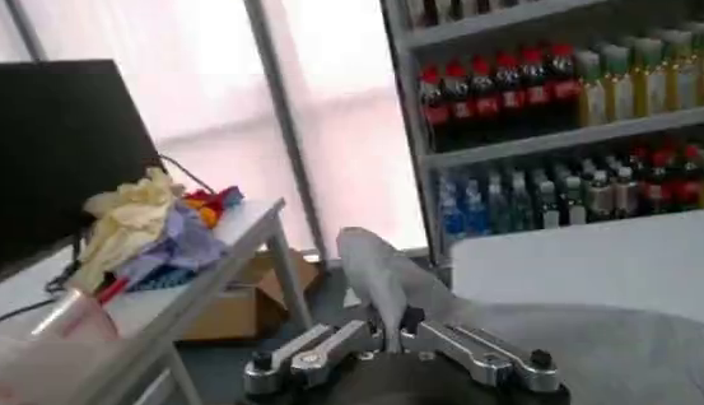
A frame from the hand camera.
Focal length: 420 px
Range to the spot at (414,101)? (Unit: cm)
127.1 cm
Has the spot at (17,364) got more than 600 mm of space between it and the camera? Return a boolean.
false
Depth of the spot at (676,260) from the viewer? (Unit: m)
0.417 m
